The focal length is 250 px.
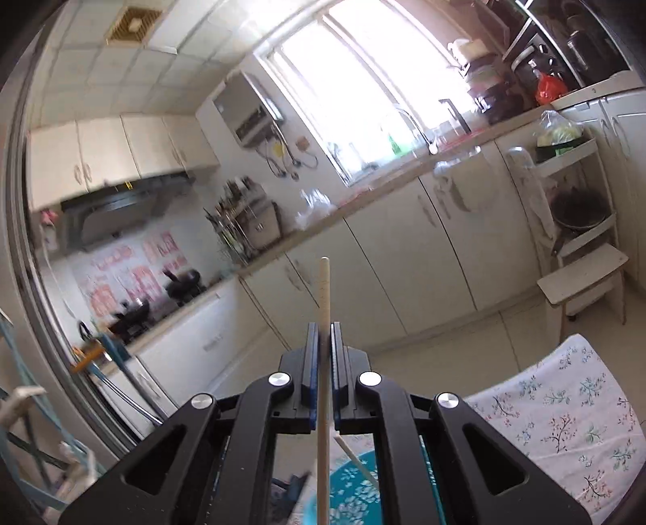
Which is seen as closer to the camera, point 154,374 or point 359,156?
point 154,374

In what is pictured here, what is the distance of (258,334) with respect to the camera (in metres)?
1.407

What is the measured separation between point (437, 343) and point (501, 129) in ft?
3.356

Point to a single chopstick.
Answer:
(324, 306)

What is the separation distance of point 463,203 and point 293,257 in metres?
0.842

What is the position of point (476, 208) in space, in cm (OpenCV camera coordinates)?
(55.6, -22.7, 76.5)

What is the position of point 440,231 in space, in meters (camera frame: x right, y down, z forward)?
(0.479, -0.163, 0.941)

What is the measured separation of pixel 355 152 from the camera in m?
1.481

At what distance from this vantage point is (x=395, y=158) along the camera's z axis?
1.387 m

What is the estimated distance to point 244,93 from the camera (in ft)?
4.422

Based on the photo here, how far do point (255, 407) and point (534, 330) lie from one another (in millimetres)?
1141

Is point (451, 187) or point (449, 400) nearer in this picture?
point (449, 400)

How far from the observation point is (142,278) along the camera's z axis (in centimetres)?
138.8

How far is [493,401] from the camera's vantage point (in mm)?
275

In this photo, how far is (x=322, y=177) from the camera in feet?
5.220

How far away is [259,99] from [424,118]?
108.4cm

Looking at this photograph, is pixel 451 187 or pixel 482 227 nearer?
pixel 451 187

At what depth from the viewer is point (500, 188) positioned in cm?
76.6
